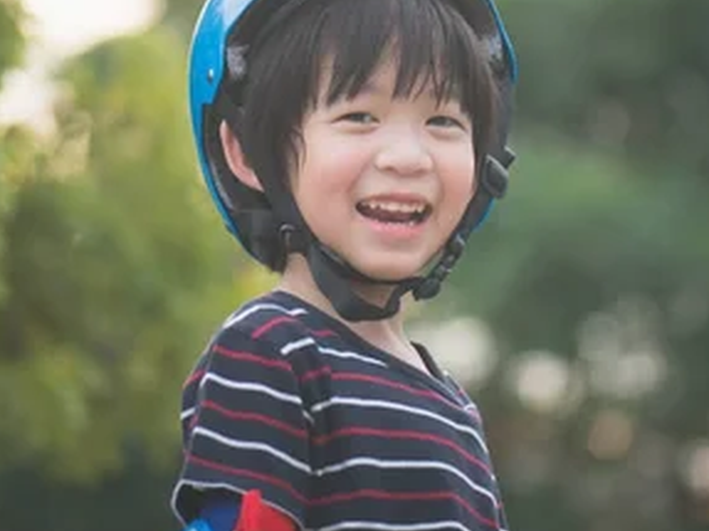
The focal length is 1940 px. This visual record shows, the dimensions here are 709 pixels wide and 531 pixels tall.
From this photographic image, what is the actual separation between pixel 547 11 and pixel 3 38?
23.8m

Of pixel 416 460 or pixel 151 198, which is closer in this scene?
pixel 416 460

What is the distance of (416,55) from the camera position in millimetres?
3194

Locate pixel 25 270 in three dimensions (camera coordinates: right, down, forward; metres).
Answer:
(-2.04, 0.03, 12.09)

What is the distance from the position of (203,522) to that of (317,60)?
78 centimetres

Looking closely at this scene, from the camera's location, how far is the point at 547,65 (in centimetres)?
3210

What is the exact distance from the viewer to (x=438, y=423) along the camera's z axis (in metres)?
3.13

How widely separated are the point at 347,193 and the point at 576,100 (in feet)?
96.9

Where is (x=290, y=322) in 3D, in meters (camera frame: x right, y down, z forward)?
(-0.10, 0.09, 3.08)

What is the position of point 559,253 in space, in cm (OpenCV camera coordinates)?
(306, -18, 2889)

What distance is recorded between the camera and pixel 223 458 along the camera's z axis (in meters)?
2.92

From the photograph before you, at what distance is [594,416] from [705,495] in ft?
7.04

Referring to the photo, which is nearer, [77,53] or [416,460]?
[416,460]

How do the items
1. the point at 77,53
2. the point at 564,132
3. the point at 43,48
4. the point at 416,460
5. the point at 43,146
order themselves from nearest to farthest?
the point at 416,460, the point at 43,48, the point at 43,146, the point at 77,53, the point at 564,132

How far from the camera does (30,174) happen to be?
40.8ft

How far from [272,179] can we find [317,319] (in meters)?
0.27

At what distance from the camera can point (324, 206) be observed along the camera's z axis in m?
3.22

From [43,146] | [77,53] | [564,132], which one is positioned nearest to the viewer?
[43,146]

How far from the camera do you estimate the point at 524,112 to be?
32.6 meters

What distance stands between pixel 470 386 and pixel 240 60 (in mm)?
26828

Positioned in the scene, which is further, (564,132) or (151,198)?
(564,132)

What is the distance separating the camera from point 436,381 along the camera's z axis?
3.28m

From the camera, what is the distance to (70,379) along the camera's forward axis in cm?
1110
